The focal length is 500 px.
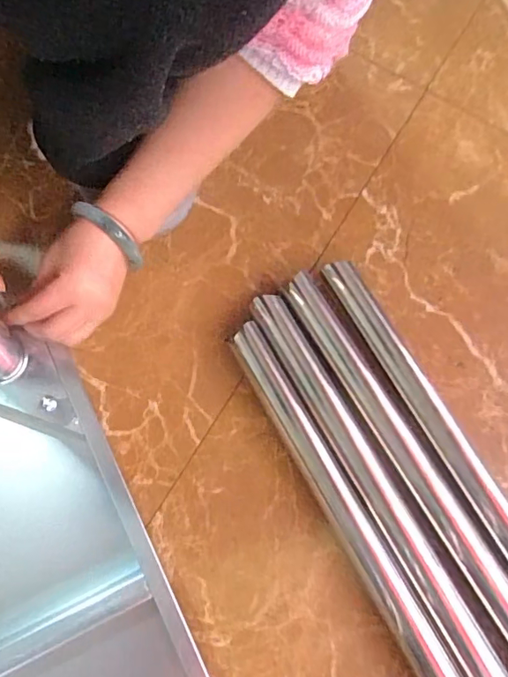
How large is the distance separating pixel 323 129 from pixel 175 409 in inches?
12.39

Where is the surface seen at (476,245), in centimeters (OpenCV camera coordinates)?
(19.7, -8.4, 50.9)

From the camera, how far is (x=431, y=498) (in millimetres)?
411

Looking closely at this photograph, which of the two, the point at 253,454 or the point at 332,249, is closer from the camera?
the point at 253,454

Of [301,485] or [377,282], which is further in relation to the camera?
[377,282]

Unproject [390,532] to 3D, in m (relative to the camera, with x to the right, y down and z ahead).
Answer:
(0.100, 0.149, 0.399)

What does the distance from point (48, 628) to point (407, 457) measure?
0.302 metres

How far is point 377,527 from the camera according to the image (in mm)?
396

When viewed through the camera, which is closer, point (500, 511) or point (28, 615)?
point (28, 615)

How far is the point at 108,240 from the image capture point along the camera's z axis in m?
0.358

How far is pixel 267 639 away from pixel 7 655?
0.194 meters

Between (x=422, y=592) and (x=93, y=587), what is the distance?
0.245 metres

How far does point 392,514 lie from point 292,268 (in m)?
0.222

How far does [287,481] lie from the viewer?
1.354 feet

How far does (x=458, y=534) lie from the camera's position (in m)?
0.409

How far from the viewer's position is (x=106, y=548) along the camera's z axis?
360mm

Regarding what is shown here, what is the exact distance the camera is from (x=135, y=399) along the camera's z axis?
0.412 metres

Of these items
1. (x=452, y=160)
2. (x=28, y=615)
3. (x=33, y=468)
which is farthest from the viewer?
(x=452, y=160)

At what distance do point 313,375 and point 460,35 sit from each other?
0.417 meters

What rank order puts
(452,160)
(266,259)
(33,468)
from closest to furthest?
(33,468) → (266,259) → (452,160)

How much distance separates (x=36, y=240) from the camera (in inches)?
17.26

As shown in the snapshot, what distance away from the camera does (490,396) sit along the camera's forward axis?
46.7 centimetres

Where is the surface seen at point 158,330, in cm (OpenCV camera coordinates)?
(-8.7, -0.7, 43.5)
